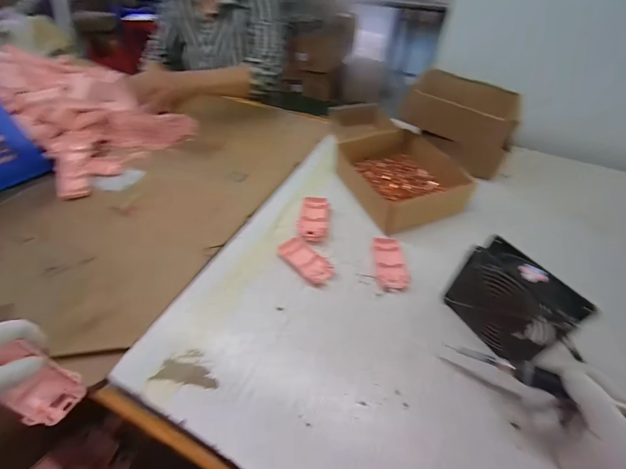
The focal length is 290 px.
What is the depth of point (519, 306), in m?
0.33
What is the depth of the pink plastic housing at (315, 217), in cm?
51.5
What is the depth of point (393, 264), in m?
0.45
